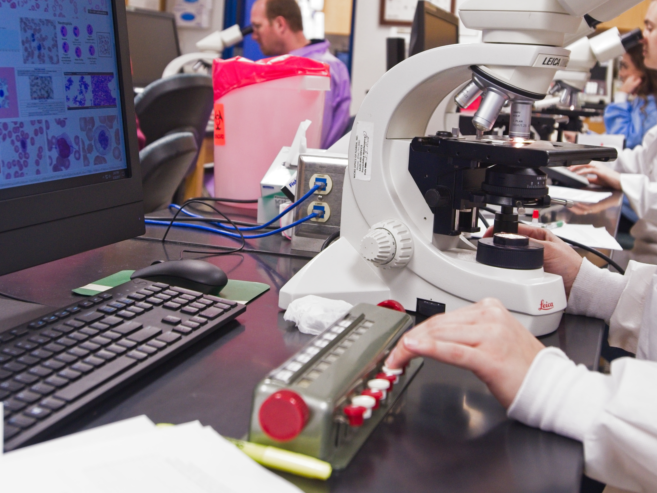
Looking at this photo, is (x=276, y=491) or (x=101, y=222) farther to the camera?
(x=101, y=222)

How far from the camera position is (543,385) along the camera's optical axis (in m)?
0.66

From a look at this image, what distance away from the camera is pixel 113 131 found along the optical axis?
2.95ft

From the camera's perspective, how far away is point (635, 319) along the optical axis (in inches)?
39.7

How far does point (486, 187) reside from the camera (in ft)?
3.15

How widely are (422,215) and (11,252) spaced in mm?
500

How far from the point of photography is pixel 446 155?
1.01 metres

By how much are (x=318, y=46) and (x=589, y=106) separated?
1250 mm

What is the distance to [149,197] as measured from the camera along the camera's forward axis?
7.02 feet

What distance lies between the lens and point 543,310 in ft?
2.95

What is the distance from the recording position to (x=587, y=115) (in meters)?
2.98

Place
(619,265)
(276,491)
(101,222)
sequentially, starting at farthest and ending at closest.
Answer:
(619,265), (101,222), (276,491)

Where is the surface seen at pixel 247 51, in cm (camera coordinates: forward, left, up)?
(632, 64, 156)

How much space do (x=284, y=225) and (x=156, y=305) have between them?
55 cm

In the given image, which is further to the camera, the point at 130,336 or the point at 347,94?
the point at 347,94

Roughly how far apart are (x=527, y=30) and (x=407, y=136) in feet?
0.69

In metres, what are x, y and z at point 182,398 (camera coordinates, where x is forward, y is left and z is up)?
(0.66, 0.12, -0.12)

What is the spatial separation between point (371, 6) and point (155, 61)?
2.42m

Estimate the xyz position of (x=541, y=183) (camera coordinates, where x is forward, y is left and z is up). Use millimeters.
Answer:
(928, -249, 74)

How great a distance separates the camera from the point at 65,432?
0.58 meters

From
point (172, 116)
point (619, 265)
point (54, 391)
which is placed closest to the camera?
point (54, 391)

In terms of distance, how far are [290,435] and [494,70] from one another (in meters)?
0.56

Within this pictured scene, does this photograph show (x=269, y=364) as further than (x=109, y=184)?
No
